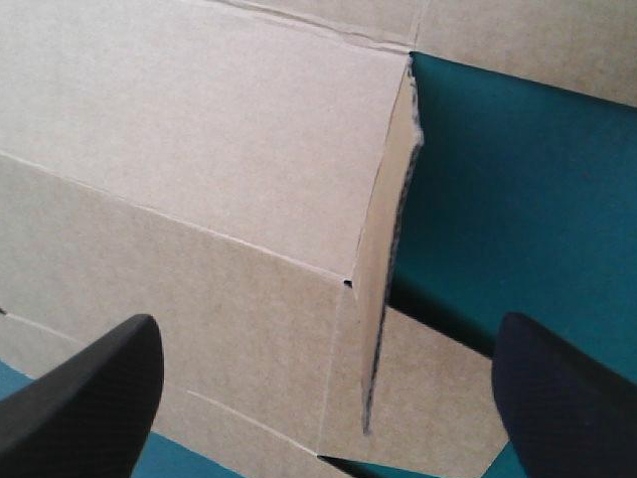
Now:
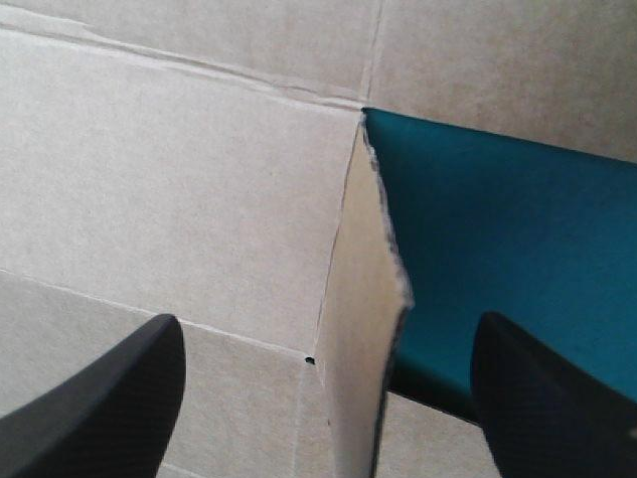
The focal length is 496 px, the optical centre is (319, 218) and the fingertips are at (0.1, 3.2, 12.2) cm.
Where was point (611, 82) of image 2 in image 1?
[620, 31]
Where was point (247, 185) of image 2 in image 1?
[308, 120]
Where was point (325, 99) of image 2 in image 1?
[379, 44]
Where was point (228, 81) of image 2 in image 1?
[301, 28]
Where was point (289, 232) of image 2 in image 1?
[339, 164]
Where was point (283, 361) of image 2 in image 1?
[324, 284]
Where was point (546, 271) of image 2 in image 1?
[564, 211]
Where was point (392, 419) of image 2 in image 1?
[418, 350]
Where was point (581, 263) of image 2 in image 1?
[594, 203]
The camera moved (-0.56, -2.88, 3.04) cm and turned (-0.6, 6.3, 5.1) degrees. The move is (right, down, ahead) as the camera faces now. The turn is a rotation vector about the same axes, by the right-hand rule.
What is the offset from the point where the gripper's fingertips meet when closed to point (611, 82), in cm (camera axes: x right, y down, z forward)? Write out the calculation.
Same point in image 1: (620, 31)
Lens distortion: small
Corrected for the turn = (620, 31) rotated by (0.6, -6.3, -5.1) degrees = (534, 13)
Disparity in x = 534 - 611 = -77 px
Pixels from centre = 534 - 319 = 215 px
Depth = (focal length * move right - pixels from centre * move ahead) / disparity = (496 * (-0.56) - 215 * 3.04) / (-77) = (-277.76 - 653.6) / (-77) = -931.36 / (-77) = 12.1 cm
Right of the camera = (x - centre x) * depth / focal length = (611 - 319) * 12.1 / 496 = 7.1 cm
Down from the camera = (y - centre y) * depth / focal length = (82 - 218) * 12.1 / 496 = -3.3 cm
From the fingertips = (right, down, depth) - fingertips = (7.1, -3.3, 12.1) - (0.1, 3.2, 12.2) = (7.0, -6.5, -0.1) cm
Between the fingers? no
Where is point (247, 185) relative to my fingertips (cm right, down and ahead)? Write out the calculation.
Same point in image 1: (308, 120)
Lens distortion: small
Corrected for the turn = (308, 120) rotated by (0.6, -6.3, -5.1) degrees = (244, 117)
Disparity in y = 117 - 185 = -68 px
Pixels from centre = 117 - 218 = -101 px
Depth = (focal length * move down - pixels from centre * move ahead) / disparity = (496 * (-2.88) - (-101) * 3.04) / (-68) = (-1428.48 - (-307.04)) / (-68) = -1121.44 / (-68) = 16.5 cm
Right of the camera = (x - centre x) * depth / focal length = (247 - 319) * 16.5 / 496 = -2.4 cm
Down from the camera = (y - centre y) * depth / focal length = (185 - 218) * 16.5 / 496 = -1.1 cm
From the fingertips = (right, down, depth) - fingertips = (-2.4, -1.1, 16.5) - (0.1, 3.2, 12.2) = (-2.5, -4.3, 4.3) cm
Between the fingers? no
